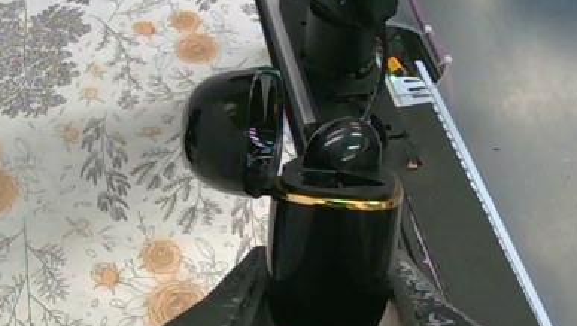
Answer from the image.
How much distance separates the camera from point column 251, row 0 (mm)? ~649 millimeters
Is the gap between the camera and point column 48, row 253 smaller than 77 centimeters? Yes
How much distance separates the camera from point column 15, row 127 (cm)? ~52.9 centimeters
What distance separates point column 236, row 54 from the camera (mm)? ~598 millimeters
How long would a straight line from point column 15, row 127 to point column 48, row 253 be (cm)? ~12.7 centimeters
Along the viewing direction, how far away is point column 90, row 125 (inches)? ~21.0 inches
